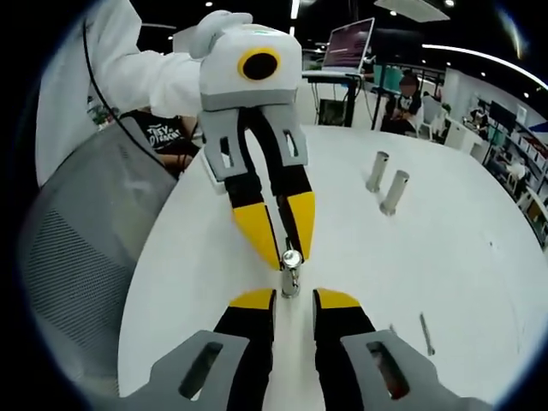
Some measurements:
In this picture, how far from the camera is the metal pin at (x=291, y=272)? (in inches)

4.8 inches from the camera.

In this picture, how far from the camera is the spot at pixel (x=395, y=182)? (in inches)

8.1 inches, roughly.

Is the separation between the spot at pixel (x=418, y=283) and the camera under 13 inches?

Yep

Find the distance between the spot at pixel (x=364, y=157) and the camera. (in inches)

It's roughly 14.1 inches from the lens.

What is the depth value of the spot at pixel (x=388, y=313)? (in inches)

The camera is 5.3 inches from the spot at pixel (x=388, y=313).

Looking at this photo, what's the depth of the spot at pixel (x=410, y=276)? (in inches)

6.3 inches, roughly.

